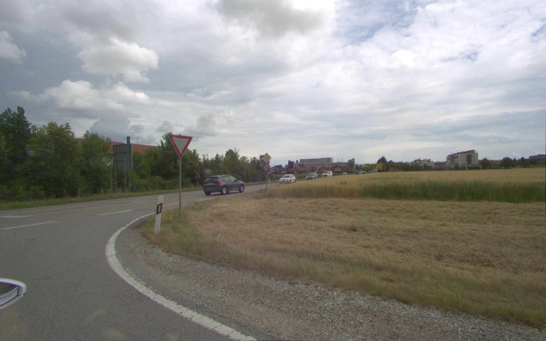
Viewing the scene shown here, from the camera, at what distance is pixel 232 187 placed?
22.8 m

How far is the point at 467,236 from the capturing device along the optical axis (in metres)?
6.74

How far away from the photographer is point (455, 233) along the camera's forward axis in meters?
7.11

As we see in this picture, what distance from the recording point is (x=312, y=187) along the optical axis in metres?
17.5

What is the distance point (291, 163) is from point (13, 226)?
59.3 meters

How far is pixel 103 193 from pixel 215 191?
39.8ft

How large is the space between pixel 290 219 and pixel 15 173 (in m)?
33.0

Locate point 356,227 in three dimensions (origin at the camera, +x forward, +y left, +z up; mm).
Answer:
(7845, -2331, -1396)

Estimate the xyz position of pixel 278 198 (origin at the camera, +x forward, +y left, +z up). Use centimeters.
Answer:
(1706, -33, -132)

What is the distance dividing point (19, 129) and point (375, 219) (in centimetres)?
3748

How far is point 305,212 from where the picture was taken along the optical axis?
11.0 meters

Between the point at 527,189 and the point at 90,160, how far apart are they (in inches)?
1631

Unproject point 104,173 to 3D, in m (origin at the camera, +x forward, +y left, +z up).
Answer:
(30.68, 18.58, 0.24)

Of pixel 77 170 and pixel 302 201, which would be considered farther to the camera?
pixel 77 170

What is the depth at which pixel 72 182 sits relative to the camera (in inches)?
1072

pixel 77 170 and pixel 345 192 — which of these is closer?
pixel 345 192

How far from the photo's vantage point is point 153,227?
7581mm

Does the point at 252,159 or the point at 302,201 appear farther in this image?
the point at 252,159

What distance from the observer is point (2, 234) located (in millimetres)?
7494

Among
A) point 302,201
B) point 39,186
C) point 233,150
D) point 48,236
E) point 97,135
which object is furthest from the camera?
point 233,150

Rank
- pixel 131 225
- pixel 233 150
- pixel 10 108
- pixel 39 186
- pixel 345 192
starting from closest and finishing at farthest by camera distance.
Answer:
pixel 131 225 → pixel 345 192 → pixel 39 186 → pixel 10 108 → pixel 233 150

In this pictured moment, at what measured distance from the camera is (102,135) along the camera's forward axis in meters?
37.8

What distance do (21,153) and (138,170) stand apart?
12159 millimetres
